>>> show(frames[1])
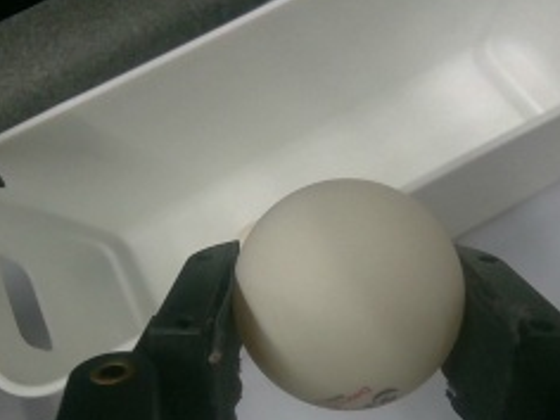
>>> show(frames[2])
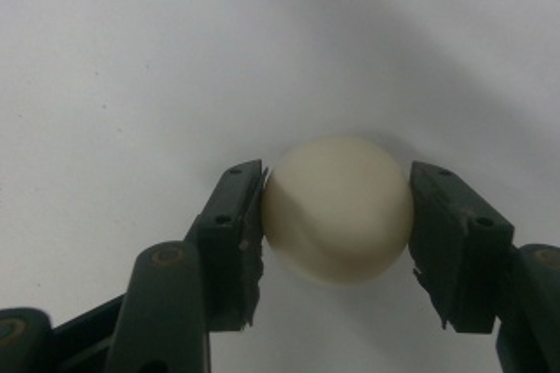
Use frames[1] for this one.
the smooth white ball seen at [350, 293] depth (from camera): 8.1 cm
